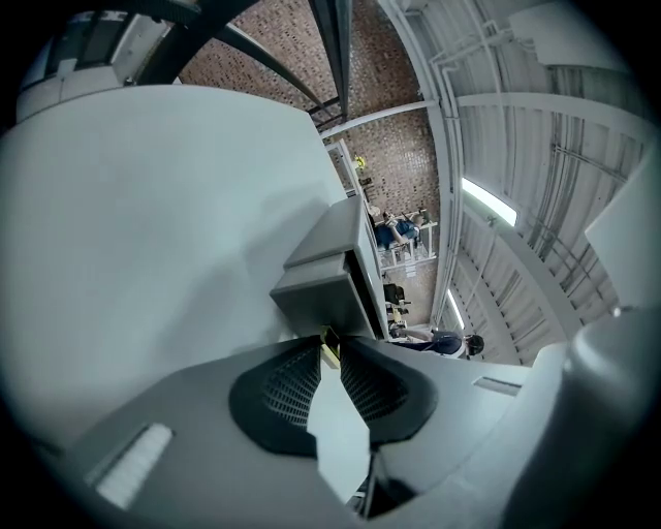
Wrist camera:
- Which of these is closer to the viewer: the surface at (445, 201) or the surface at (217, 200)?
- The surface at (217, 200)
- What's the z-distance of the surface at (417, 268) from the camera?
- Approx. 4.13 m
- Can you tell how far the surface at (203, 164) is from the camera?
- Approx. 0.07 m
